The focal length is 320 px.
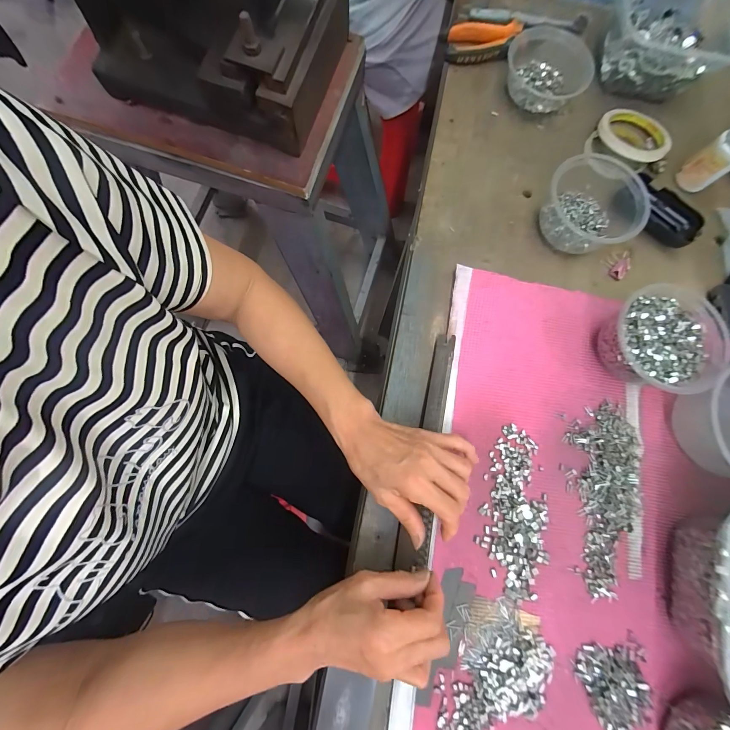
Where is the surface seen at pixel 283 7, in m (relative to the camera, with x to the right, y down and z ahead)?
(-0.100, -0.436, 0.391)

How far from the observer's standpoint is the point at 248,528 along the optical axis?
52.9cm

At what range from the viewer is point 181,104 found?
439mm

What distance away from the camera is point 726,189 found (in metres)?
0.448

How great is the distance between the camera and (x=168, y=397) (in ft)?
0.831

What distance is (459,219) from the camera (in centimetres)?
42.0

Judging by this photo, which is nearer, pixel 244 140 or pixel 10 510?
pixel 10 510

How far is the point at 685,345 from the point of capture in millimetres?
352

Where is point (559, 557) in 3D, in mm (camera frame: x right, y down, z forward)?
(206, 204, 340)

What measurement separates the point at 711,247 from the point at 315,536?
0.713 meters

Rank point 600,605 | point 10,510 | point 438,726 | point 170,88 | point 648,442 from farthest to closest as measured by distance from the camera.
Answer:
point 170,88 > point 648,442 > point 600,605 > point 438,726 > point 10,510

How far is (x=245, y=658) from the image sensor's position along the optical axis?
263mm

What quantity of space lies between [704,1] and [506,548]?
2.639 feet

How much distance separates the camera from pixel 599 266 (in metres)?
0.419

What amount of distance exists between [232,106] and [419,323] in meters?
0.376

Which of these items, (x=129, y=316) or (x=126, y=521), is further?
(x=126, y=521)

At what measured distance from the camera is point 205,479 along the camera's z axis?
1.331 feet

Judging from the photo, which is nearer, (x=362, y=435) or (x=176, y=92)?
(x=362, y=435)

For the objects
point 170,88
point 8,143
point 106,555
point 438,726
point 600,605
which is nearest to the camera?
point 8,143

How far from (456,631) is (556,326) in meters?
0.351

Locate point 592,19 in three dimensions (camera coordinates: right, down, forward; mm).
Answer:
(347, -526, 488)

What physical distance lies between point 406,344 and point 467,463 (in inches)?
5.90

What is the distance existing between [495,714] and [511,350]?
14.25 inches
